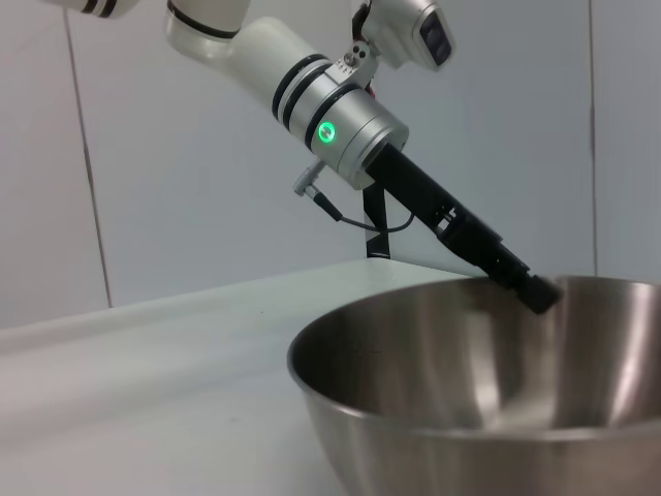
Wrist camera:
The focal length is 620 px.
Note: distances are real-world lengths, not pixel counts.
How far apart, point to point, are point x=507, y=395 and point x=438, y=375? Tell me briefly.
About 4.3cm, straight-line.
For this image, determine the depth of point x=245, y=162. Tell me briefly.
88.2cm, roughly.
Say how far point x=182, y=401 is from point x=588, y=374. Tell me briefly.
29.8cm or so.
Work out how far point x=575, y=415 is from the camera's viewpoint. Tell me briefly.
I'd say 36.5cm.
